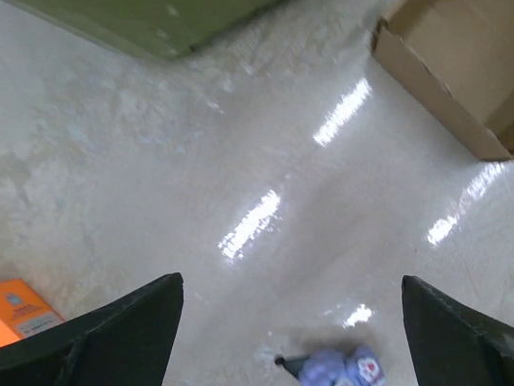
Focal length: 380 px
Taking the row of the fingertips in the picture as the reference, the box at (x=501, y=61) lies above it.
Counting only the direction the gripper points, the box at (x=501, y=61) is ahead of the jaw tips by 17.1 cm.
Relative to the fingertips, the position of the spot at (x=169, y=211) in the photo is higher.
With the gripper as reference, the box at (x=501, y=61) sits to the right.
